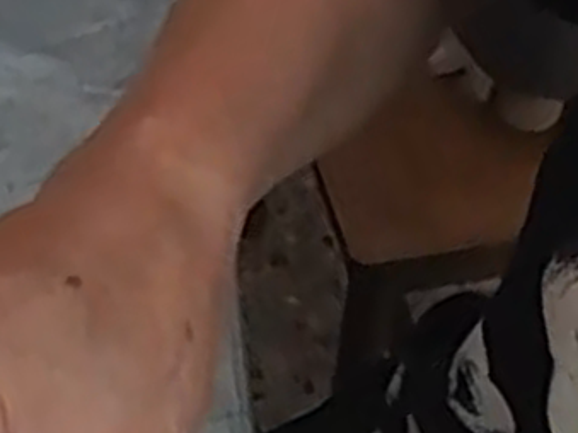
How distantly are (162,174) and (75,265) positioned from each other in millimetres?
39

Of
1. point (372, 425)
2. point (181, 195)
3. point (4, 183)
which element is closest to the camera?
point (181, 195)

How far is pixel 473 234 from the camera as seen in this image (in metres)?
0.788

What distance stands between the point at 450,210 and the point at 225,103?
526mm

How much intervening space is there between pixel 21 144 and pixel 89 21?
0.297 feet

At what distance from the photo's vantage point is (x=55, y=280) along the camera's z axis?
0.717 ft

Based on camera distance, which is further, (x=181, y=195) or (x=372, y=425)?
(x=372, y=425)

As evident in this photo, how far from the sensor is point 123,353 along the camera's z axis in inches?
8.77

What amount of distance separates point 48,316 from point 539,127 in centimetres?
68.2

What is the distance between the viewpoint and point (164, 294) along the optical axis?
0.235m

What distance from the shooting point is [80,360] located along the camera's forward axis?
0.216m

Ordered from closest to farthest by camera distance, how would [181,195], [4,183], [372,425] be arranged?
1. [181,195]
2. [372,425]
3. [4,183]

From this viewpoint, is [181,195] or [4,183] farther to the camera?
[4,183]

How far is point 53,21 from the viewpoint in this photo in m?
0.618

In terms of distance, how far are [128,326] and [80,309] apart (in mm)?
11

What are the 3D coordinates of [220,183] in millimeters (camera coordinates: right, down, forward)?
(-15, -7, 260)

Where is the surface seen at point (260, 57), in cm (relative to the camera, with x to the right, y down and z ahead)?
(-0.7, -4.0, 30.2)

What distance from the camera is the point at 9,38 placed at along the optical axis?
607mm

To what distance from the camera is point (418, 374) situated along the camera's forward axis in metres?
0.496

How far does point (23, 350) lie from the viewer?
209mm

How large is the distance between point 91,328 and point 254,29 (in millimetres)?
120

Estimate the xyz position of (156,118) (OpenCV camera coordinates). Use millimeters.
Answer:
(-30, -22, 269)
